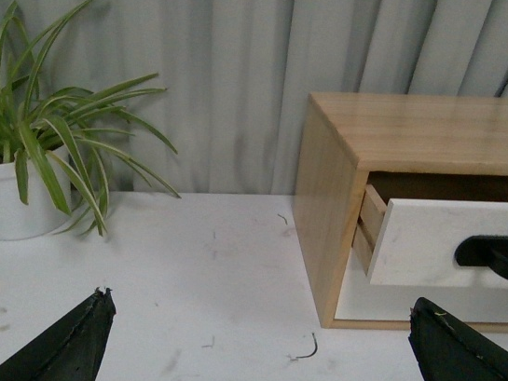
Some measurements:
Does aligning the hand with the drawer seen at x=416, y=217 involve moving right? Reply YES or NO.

YES

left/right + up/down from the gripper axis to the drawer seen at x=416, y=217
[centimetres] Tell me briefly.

Go 13.8 centimeters to the right and 7.2 centimeters down.

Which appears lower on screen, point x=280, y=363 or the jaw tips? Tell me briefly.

In the shot, point x=280, y=363 appears lower than the jaw tips.

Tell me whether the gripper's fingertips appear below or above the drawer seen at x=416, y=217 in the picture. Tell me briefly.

The gripper's fingertips appear below the drawer seen at x=416, y=217 in the picture.

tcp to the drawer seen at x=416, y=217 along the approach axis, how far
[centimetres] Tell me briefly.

That'd be 16.5 centimeters.

